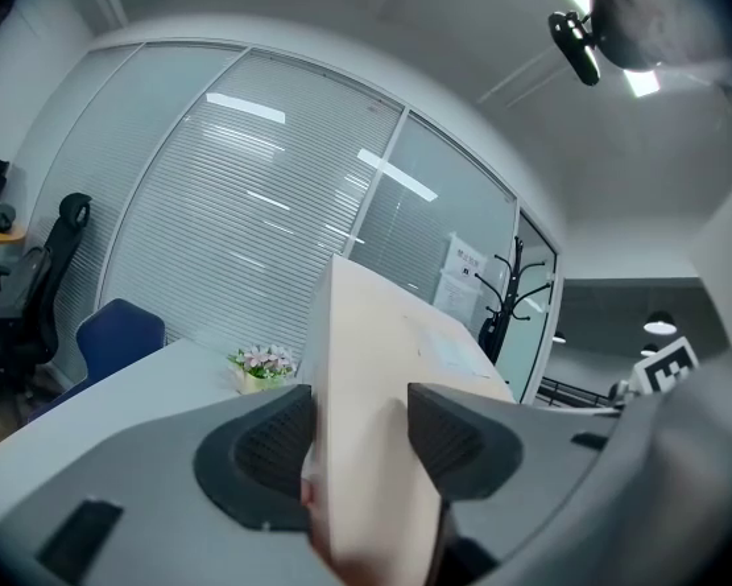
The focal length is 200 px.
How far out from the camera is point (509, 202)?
124.4cm

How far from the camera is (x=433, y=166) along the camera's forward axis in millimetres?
1003

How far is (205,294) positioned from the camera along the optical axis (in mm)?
677

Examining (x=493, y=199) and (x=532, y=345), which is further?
(x=532, y=345)

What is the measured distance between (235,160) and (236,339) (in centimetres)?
79.6

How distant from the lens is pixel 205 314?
68.1 centimetres

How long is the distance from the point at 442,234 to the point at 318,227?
666mm

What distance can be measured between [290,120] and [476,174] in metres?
1.19

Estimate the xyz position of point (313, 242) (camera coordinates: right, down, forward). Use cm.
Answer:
(-22.6, -21.9, 81.7)

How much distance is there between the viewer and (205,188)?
2.110 feet

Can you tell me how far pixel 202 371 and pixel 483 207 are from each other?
5.477 feet

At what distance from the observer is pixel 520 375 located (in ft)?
4.71

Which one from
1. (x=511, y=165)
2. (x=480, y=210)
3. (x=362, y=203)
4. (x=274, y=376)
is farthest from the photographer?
(x=511, y=165)

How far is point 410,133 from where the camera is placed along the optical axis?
3.119 ft

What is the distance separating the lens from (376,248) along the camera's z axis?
2.999 feet

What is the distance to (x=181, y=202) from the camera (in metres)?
0.61

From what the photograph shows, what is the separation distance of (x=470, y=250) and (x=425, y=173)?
51.4 centimetres

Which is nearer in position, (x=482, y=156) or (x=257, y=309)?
(x=257, y=309)

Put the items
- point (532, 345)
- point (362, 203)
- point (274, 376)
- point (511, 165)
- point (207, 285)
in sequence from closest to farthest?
1. point (274, 376)
2. point (207, 285)
3. point (362, 203)
4. point (511, 165)
5. point (532, 345)

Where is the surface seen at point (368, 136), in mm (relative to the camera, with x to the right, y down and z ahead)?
(21, -823, 875)

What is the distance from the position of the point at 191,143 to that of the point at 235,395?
3.617 feet

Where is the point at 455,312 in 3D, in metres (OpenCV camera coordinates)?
(0.505, 0.110, 1.071)
